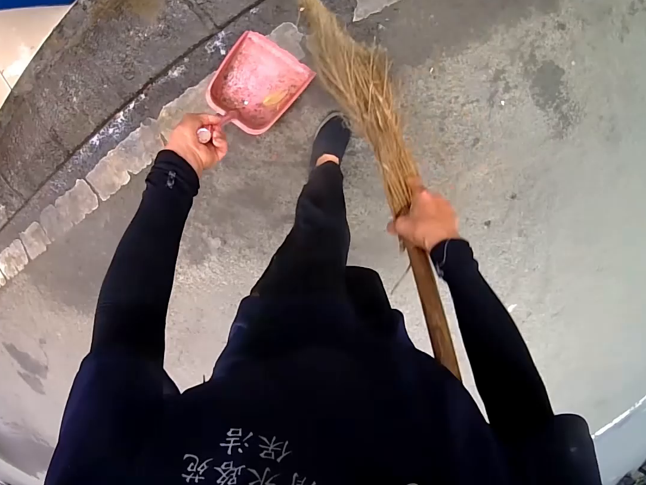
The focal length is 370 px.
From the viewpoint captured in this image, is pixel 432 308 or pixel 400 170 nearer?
pixel 432 308

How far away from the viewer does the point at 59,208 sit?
1.264 meters

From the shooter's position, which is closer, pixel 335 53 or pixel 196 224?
pixel 335 53

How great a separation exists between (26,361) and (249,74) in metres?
2.468

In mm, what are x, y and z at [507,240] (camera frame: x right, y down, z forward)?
(757, -8, 1368)

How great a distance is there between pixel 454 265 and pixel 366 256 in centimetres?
91.2

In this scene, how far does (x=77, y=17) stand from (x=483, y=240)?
1728mm

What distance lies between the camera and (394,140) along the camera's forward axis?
677mm

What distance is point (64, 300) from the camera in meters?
1.529

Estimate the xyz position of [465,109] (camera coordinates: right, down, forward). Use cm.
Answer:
(48.5, -45.2, 111.8)

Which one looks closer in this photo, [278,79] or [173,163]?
[173,163]

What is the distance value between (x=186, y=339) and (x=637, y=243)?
257.8cm

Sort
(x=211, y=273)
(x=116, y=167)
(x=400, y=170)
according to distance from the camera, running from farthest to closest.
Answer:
(x=211, y=273) → (x=116, y=167) → (x=400, y=170)

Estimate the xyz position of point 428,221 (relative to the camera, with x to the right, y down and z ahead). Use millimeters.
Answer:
(145, -29, 488)

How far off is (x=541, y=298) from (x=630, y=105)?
1077 mm

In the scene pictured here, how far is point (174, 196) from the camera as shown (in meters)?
0.416

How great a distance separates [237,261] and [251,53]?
0.758 m

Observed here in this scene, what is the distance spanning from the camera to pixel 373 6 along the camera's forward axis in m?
0.968

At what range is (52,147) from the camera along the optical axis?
1.105 m

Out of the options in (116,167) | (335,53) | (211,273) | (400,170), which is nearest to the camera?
(400,170)

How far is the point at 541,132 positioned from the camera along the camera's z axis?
116.7 centimetres

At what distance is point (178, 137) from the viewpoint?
1.472ft

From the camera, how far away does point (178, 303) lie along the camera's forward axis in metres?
1.501
